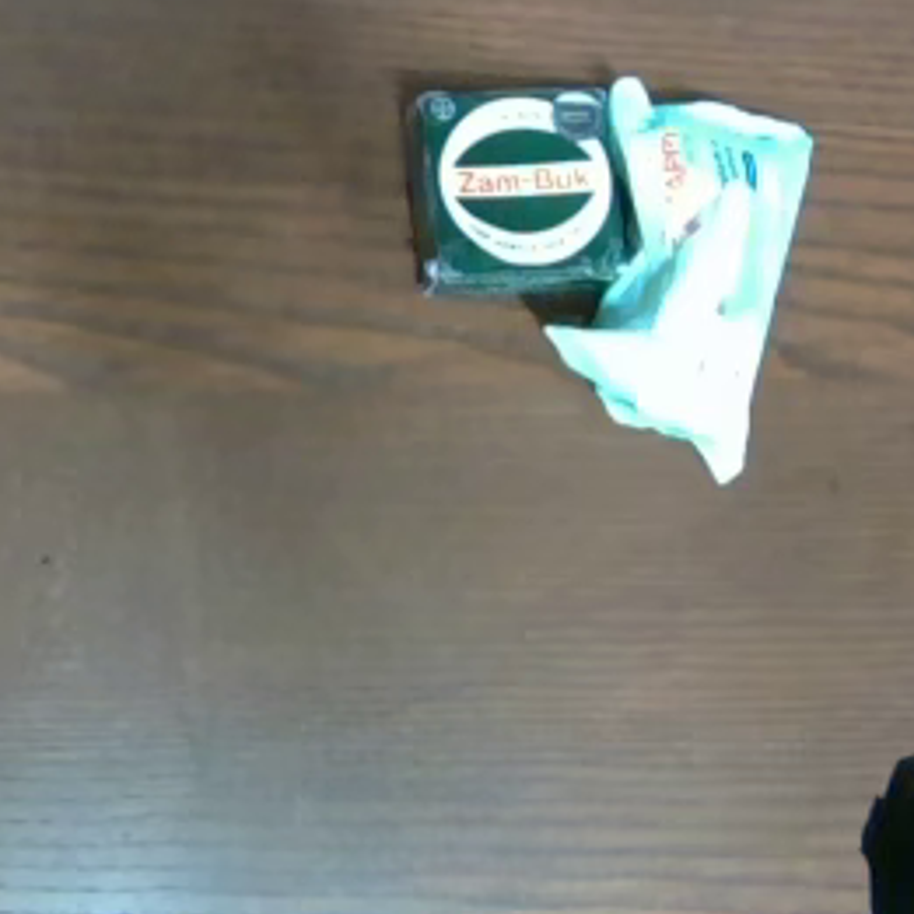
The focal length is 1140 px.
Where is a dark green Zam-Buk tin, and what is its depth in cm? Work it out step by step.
Position in the image: (523, 208)
Opposite edges: (416, 194), (619, 188)
Size in pixels = sqrt((619 - 416)^2 + (194 - 188)^2) = 203 px
True size ≈ 6.5 cm
Distance = focal length * true size / size in pixels = 1140 * 6.5 / 203 = 36.5 cm
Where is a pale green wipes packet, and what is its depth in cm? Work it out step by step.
Position in the image: (670, 351)
Opposite edges: (637, 426), (724, 105)
Size in pixels = sqrt((724 - 637)^2 + (426 - 105)^2) = 333 px
True size ≈ 10.9 cm
Distance = focal length * true size / size in pixels = 1140 * 10.9 / 333 = 37.3 cm
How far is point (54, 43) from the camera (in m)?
0.381
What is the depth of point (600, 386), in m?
0.358
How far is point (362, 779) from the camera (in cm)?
35.3
